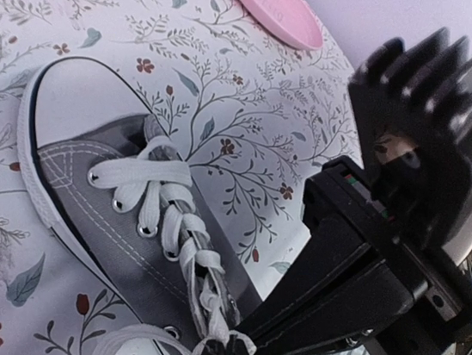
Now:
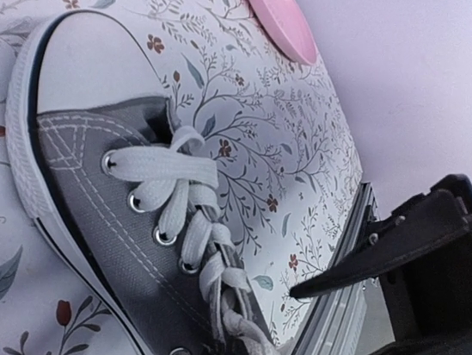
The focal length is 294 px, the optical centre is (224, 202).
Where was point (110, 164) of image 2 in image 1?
[94, 177]
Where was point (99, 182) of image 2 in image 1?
[87, 193]
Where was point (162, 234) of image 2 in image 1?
[144, 229]
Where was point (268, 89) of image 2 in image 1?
[272, 82]
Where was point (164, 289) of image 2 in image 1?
[151, 275]
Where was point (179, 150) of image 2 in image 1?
[149, 157]
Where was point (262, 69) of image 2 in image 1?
[263, 64]
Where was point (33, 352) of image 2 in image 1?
[59, 337]
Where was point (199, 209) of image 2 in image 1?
[172, 204]
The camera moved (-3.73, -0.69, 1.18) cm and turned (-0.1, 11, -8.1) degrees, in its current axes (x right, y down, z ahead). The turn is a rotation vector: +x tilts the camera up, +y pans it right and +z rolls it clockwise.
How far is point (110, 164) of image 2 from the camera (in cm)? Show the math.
In image 1: (94, 177)
Lens distortion: too large to triangulate
Estimated depth ≈ 9.4 cm
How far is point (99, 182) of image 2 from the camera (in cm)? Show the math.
In image 1: (87, 193)
Lens distortion: too large to triangulate
Estimated depth ≈ 9.3 cm
